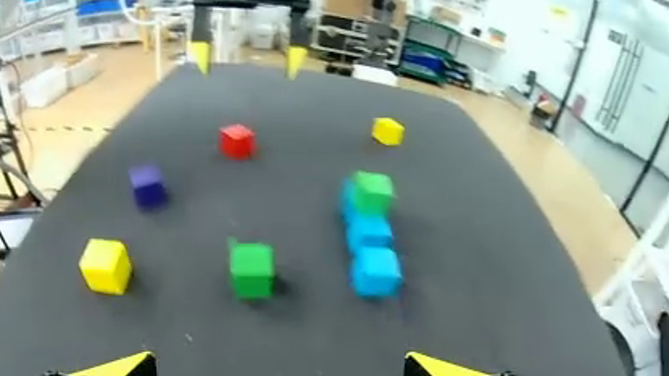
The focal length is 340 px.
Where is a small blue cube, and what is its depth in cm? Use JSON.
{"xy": [376, 278], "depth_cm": 26.9}
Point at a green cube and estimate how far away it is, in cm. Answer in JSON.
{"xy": [252, 262], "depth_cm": 25.9}
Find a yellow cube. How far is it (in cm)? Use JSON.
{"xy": [105, 265], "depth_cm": 23.3}
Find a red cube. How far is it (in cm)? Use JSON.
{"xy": [237, 137], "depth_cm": 39.4}
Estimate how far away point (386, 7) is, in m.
1.975
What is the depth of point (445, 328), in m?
0.268
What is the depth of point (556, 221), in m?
1.827
